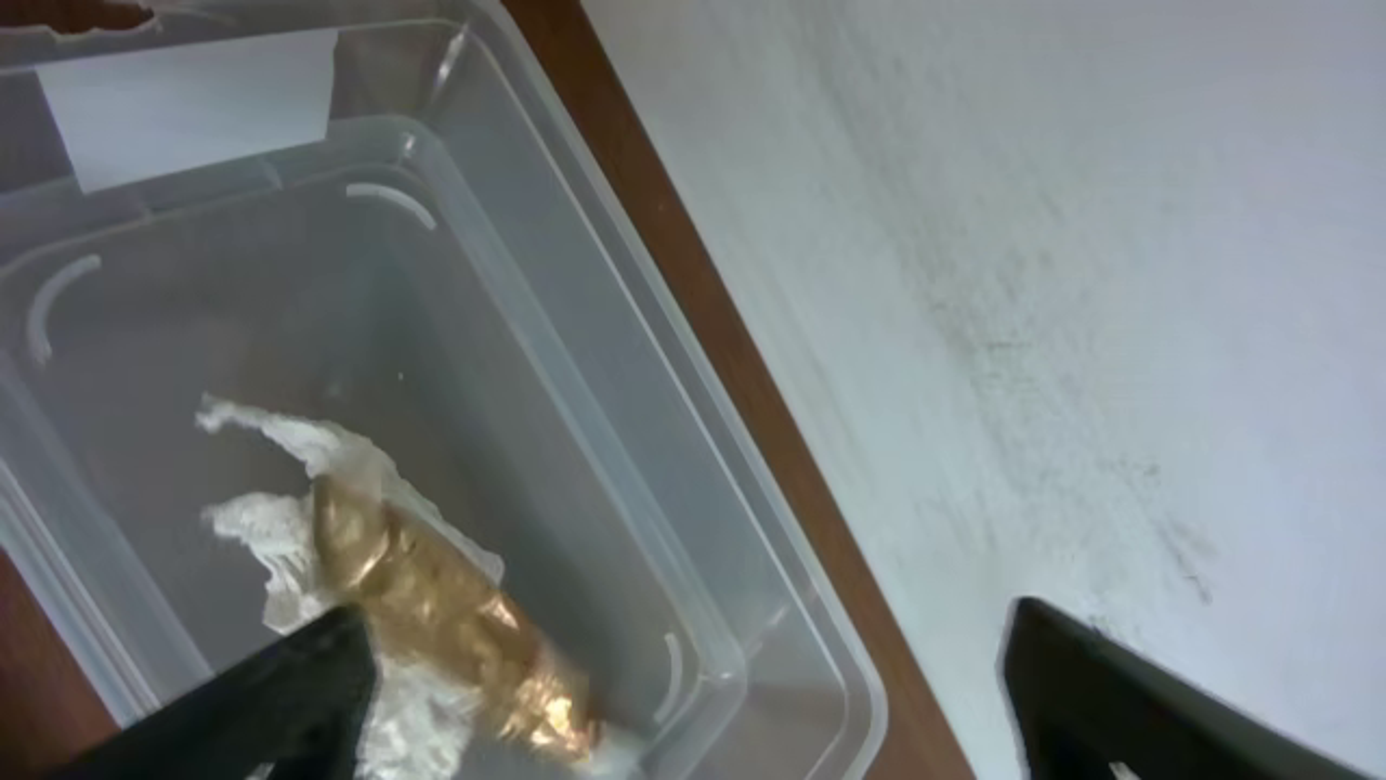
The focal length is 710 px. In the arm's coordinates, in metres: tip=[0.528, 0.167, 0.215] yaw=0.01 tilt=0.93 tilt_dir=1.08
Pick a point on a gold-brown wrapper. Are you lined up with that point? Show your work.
Gold-brown wrapper: pixel (445, 620)
Spot straight below the gripper: (421, 630)
Gap right in the picture ≈ 0.007 m
Gap up in the picture ≈ 0.003 m
Picture right, in the arm's axes = (cos(yaw), sin(yaw)) = (cos(0.01), sin(0.01)) = (1.000, 0.010)
Picture up, in the arm's axes = (-sin(yaw), cos(yaw)) = (-0.010, 1.000)
Move = gap right × picture right + gap up × picture up = 0.007 × (1.000, 0.010) + 0.003 × (-0.010, 1.000) = (0.007, 0.003) m
Goal = tip + move = (0.528, 0.167) + (0.007, 0.003) = (0.535, 0.170) m
Distance to move = √(0.007² + 0.003²) = 0.008 m
Lined up (within 0.02 m)? 0.008 < 0.02, so yes
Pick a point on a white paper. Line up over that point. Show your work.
White paper: pixel (176, 109)
Spot straight below the gripper: (421, 630)
Gap right in the picture ≈ -0.094 m
Gap up in the picture ≈ 0.156 m
Picture right, in the arm's axes = (cos(yaw), sin(yaw)) = (cos(0.01), sin(0.01)) = (1.000, 0.010)
Picture up, in the arm's axes = (-sin(yaw), cos(yaw)) = (-0.010, 1.000)
Move = gap right × picture right + gap up × picture up = -0.094 × (1.000, 0.010) + 0.156 × (-0.010, 1.000) = (-0.096, 0.155) m
Goal = tip + move = (0.528, 0.167) + (-0.096, 0.155) = (0.432, 0.322) m
Distance to move = √((-0.096)² + 0.155²) = 0.182 m
Lined up before the move (within 0.02 m)? 0.182 ≥ 0.02, so no
